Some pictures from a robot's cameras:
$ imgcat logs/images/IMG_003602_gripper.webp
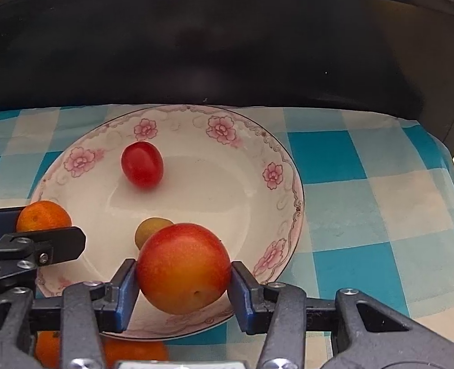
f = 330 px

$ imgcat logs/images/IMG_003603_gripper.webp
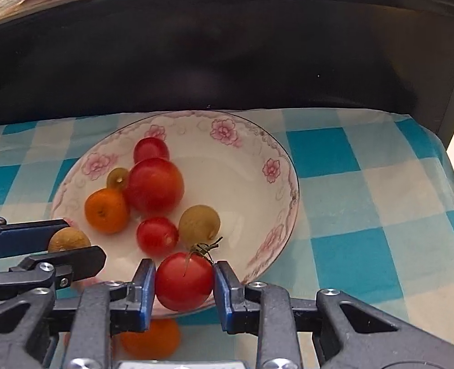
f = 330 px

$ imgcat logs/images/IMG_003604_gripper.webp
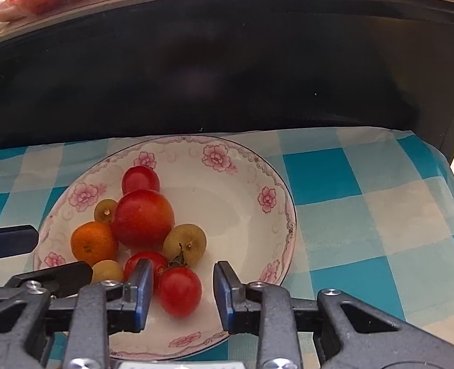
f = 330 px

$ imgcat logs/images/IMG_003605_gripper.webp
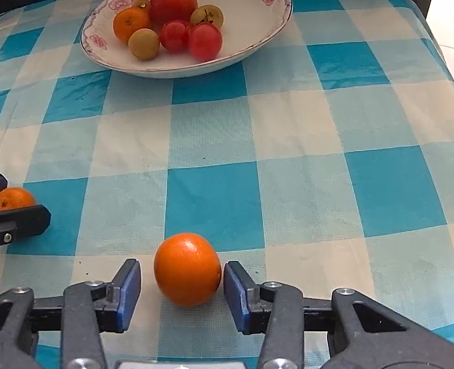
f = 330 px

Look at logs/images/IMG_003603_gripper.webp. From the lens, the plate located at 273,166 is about 24.1 cm away.
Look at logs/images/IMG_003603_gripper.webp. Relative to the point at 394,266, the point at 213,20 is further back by 5.3 cm.
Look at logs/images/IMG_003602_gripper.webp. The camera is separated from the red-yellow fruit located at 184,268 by 11.7 cm.
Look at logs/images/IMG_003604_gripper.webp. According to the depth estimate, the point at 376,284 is 19.3 cm from the camera.
